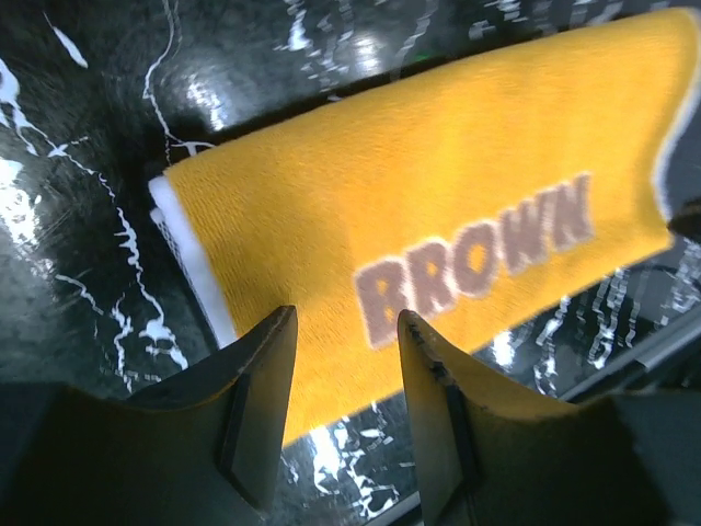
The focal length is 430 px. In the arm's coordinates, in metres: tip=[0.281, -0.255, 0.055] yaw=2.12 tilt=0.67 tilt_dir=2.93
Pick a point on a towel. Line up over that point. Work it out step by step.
Towel: at (471, 191)
Spot straight below the gripper: (324, 301)
Gap right in the image ≈ 0.069 m
Gap up in the image ≈ 0.036 m
Image right, in the arm's axes = (cos(yaw), sin(yaw)) = (cos(2.12), sin(2.12)) = (-0.522, 0.853)
Image up, in the arm's axes = (-sin(yaw), cos(yaw)) = (-0.853, -0.522)
Move = gap right × image right + gap up × image up = 0.069 × (-0.522, 0.853) + 0.036 × (-0.853, -0.522) = (-0.067, 0.040) m
New position = tip + move = (0.281, -0.255) + (-0.067, 0.040) = (0.214, -0.215) m
Distance to move = √((-0.067)² + 0.040²) = 0.078 m
Lined up to begin with (within 0.02 m)? 0.078 ≥ 0.02, so no
